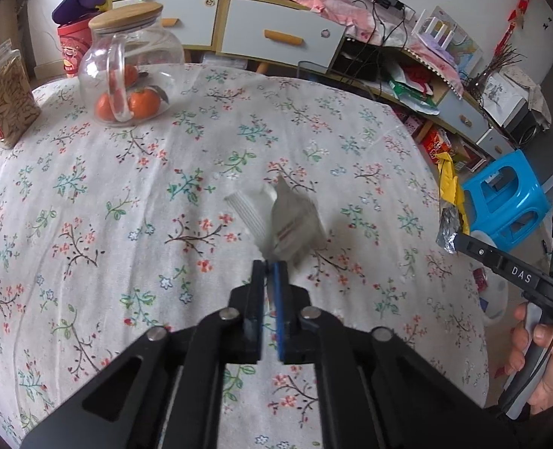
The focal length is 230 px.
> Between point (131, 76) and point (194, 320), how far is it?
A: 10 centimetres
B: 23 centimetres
B
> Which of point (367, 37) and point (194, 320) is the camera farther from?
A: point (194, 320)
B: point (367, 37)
B
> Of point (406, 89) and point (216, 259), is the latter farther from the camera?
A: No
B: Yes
A
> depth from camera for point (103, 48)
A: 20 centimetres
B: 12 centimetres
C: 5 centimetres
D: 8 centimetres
B
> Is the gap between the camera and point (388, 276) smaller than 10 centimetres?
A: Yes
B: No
B
